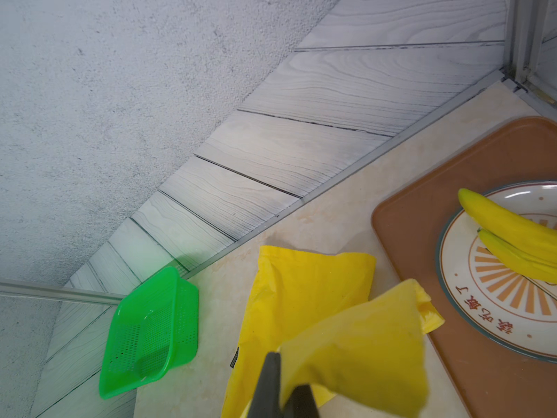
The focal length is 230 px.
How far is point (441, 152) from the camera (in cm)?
40.5
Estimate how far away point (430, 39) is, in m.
0.355
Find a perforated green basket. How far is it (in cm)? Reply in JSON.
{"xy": [151, 341], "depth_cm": 72.3}
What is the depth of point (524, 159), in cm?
33.2
